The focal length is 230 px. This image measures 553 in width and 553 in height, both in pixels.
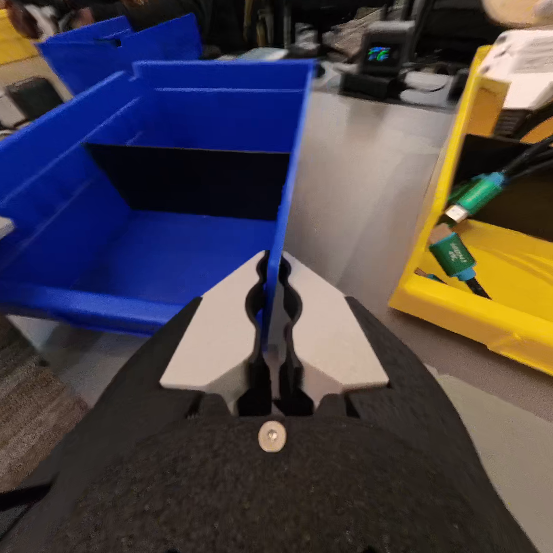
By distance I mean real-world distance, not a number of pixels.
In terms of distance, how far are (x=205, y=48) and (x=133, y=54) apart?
1.082ft

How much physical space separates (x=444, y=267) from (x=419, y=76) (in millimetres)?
516

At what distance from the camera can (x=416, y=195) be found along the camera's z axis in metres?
0.272

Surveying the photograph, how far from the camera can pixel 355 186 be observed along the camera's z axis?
28.8 cm

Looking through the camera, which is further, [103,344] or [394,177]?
[394,177]

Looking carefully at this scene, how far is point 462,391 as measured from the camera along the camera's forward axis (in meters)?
0.155

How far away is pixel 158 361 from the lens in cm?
7.0

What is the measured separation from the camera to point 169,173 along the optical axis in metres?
0.221

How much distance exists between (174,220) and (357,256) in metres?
0.198

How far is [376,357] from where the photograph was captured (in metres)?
0.071

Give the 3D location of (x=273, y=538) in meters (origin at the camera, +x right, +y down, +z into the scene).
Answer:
(0.000, 0.042, 0.037)

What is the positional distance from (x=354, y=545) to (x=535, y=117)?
370mm

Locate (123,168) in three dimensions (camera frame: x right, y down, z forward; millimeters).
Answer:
(-148, -104, 224)

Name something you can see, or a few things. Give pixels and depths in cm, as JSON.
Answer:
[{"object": "white box", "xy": [526, 60], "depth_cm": 21.3}, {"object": "lit screen", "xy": [378, 55], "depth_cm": 40.0}, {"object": "yellow bin", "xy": [478, 326], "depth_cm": 13.8}]

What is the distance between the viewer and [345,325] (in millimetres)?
82

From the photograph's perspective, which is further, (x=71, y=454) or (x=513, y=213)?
(x=71, y=454)

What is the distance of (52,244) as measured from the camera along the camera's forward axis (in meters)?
0.198

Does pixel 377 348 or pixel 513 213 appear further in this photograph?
pixel 513 213
